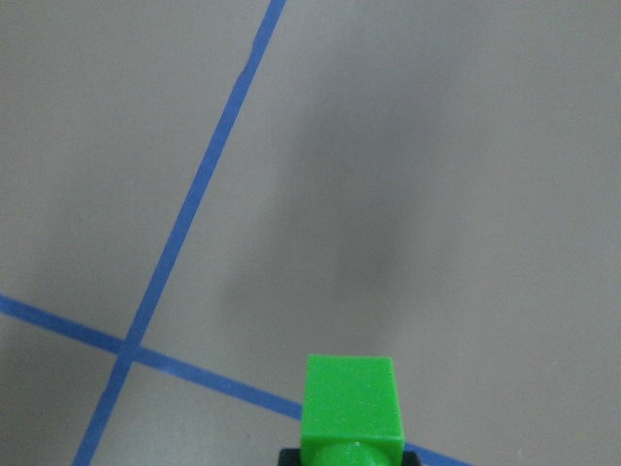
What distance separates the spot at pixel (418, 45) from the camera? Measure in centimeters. 33.5
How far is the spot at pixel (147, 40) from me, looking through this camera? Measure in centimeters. 30.7
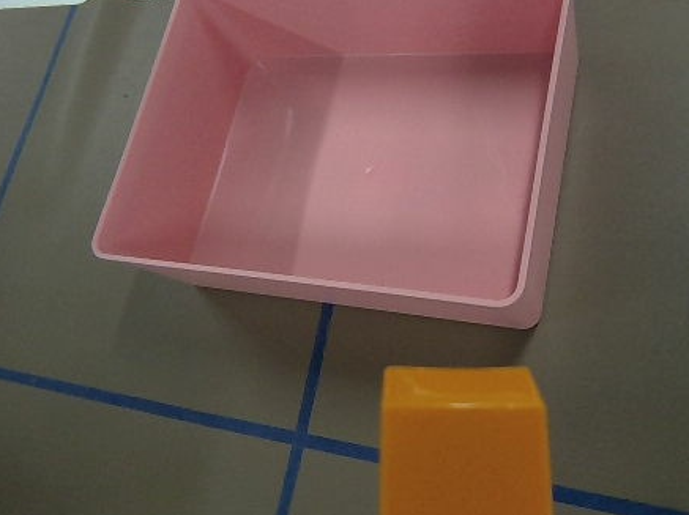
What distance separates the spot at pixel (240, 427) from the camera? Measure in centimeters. 56.8
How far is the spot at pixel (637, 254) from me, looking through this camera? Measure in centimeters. 48.2
